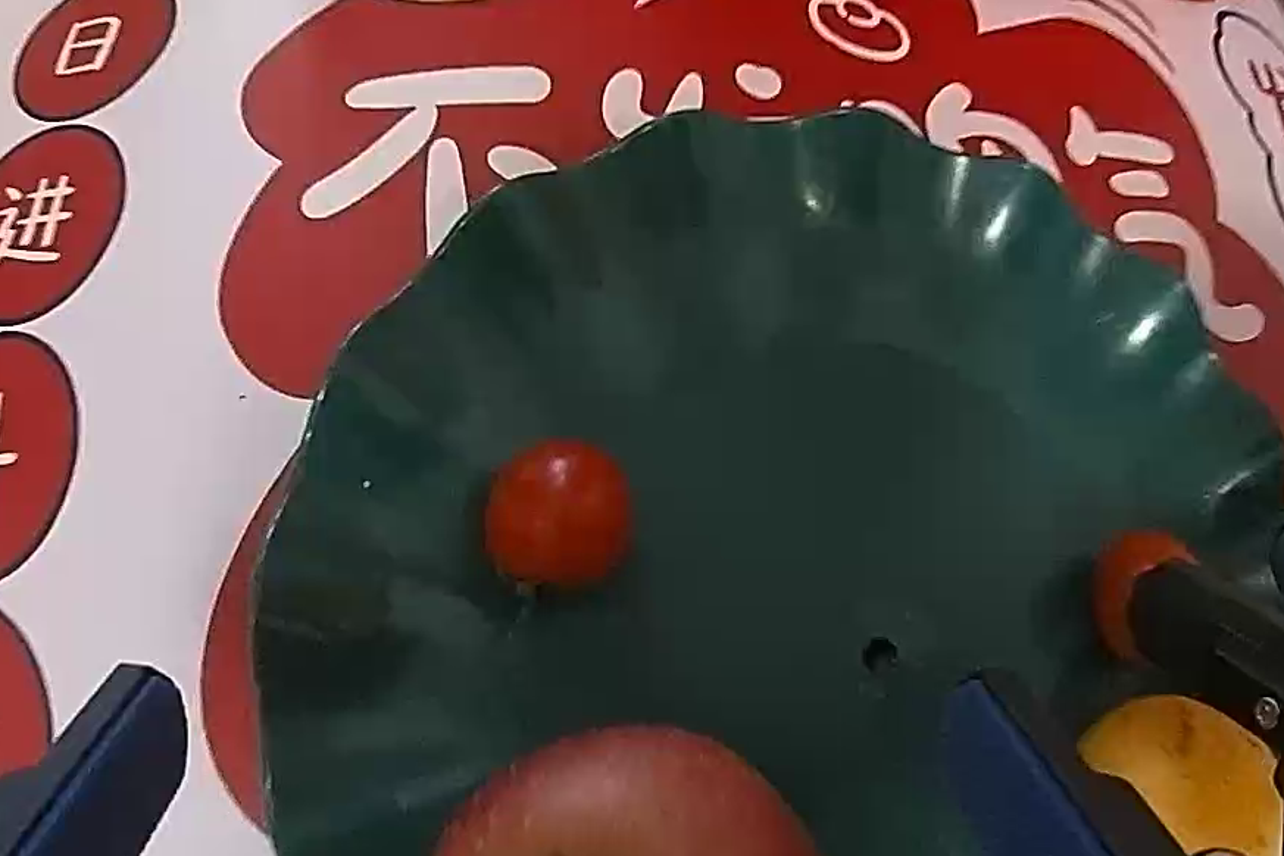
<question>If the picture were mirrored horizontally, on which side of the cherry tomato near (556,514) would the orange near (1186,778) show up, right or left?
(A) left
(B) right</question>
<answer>(A) left</answer>
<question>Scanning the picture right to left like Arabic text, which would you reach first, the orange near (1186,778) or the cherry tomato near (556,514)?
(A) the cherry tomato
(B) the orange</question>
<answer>(B) the orange</answer>
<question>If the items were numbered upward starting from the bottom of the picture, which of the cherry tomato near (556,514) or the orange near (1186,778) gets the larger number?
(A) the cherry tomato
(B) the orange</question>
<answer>(A) the cherry tomato</answer>
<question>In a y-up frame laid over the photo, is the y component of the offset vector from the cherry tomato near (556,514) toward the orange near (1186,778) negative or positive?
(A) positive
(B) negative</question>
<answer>(B) negative</answer>
